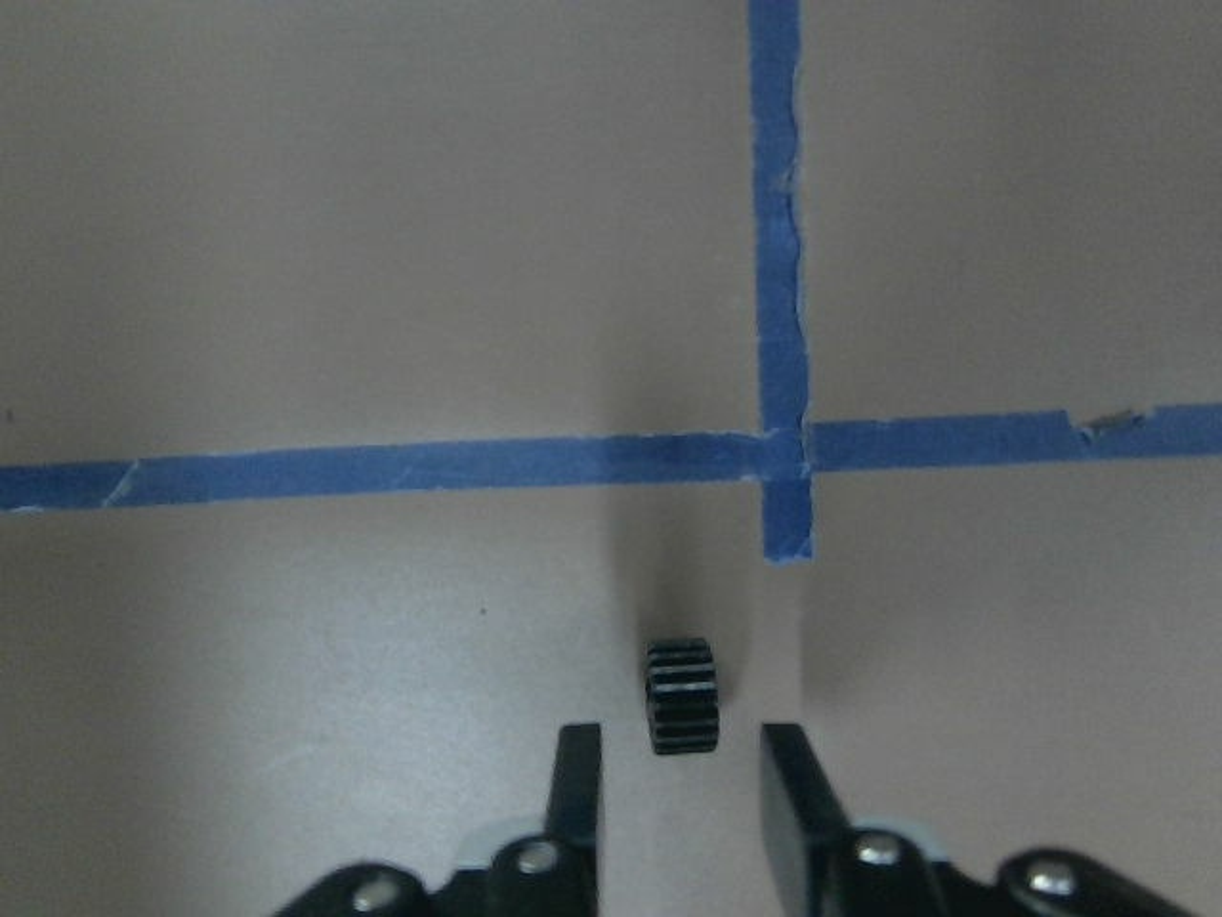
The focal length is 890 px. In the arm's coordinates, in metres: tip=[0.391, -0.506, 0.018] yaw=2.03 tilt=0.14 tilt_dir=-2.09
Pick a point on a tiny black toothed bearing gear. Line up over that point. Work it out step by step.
Tiny black toothed bearing gear: at (684, 692)
Going straight down, the gripper lands at: (680, 760)
Error right in the image ≈ 0.001 m
Error up in the image ≈ 0.013 m
Image right, in the arm's axes = (cos(yaw), sin(yaw)) = (cos(2.03), sin(2.03)) = (-0.443, 0.896)
Image up, in the arm's axes = (-sin(yaw), cos(yaw)) = (-0.896, -0.443)
Move = error right × image right + error up × image up = 0.001 × (-0.443, 0.896) + 0.013 × (-0.896, -0.443) = (-0.012, -0.005) m
New position = tip + move = (0.391, -0.506) + (-0.012, -0.005) = (0.379, -0.511) m
Length of the move = √((-0.012)² + (-0.005)²) = 0.013 m
Lined up already (within 0.02 m)? 0.013 < 0.02, so yes
